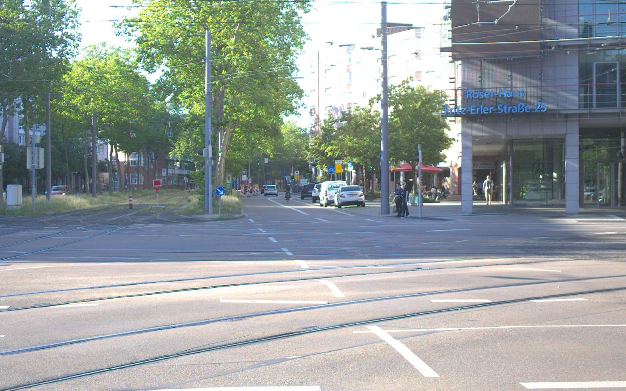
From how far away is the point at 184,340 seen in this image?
443 inches

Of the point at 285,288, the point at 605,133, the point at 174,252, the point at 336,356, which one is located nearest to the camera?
the point at 336,356

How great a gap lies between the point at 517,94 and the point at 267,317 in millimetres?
43786

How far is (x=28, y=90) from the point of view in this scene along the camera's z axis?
67166 millimetres

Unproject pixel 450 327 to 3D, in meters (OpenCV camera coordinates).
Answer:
(1.52, 1.48, 12.17)

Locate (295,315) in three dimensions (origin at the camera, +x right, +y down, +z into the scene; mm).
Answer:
(-184, 1497, 13524)

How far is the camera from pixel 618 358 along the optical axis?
32.5 ft

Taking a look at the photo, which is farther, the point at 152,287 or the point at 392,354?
the point at 152,287

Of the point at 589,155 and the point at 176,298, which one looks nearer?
the point at 176,298

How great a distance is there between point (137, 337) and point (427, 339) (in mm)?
3023

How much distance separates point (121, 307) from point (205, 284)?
3705mm

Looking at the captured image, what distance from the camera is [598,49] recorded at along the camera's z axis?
53905mm

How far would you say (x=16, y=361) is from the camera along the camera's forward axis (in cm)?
1011

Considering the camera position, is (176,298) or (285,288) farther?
(285,288)

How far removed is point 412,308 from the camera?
14.2 m

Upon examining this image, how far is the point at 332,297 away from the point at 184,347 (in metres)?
4.80

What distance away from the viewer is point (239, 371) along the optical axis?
943cm

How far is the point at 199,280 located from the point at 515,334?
8132 millimetres

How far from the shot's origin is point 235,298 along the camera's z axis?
49.4 feet

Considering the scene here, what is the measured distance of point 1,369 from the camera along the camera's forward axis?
374 inches

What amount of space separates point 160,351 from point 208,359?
629 mm

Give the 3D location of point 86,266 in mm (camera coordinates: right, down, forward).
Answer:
(-4347, 1449, 21623)

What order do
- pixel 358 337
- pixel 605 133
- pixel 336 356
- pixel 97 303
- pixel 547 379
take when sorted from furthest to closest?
pixel 605 133 > pixel 97 303 > pixel 358 337 > pixel 336 356 > pixel 547 379
